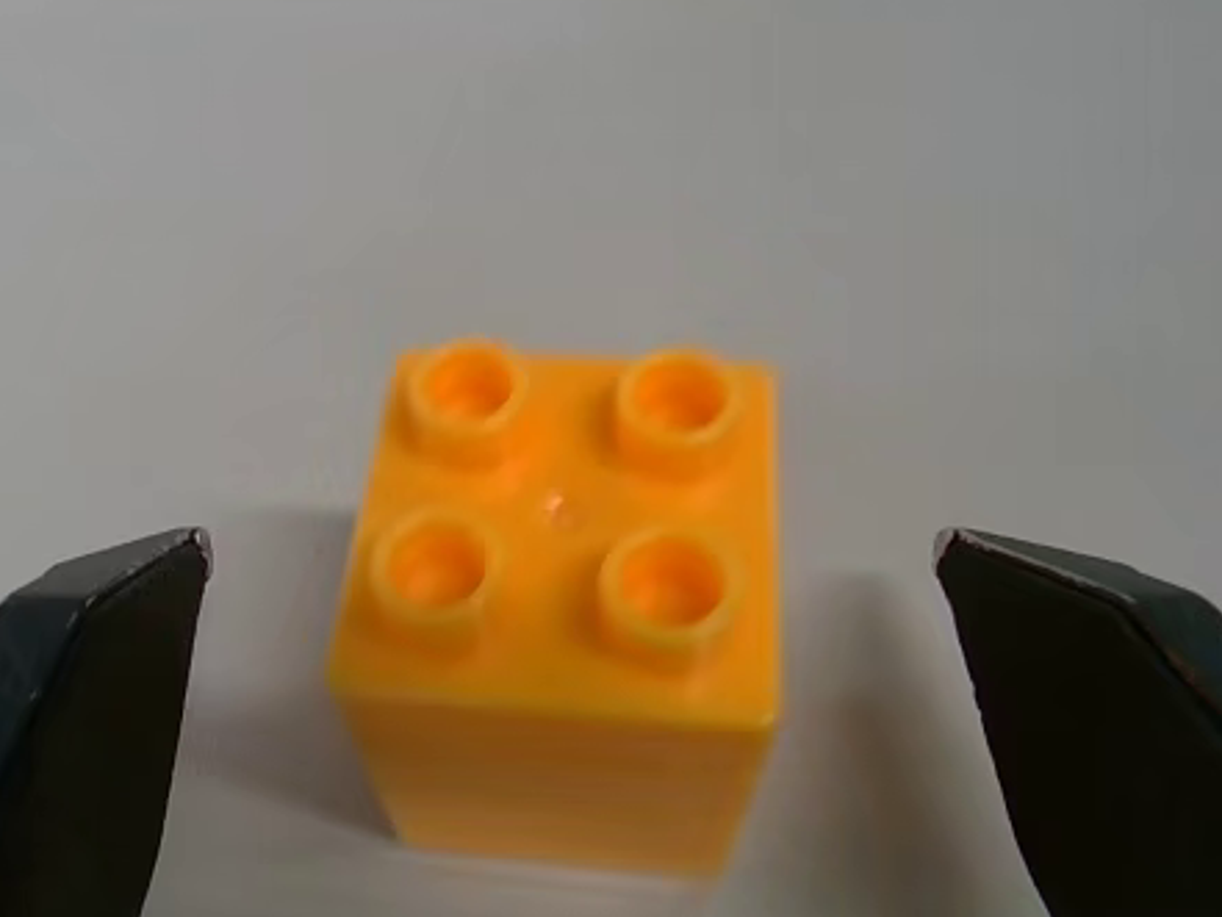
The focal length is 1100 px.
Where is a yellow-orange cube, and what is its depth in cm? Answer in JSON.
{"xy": [563, 619], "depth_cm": 7.6}
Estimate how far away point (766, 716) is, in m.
0.073
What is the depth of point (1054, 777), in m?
0.082
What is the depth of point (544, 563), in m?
0.079
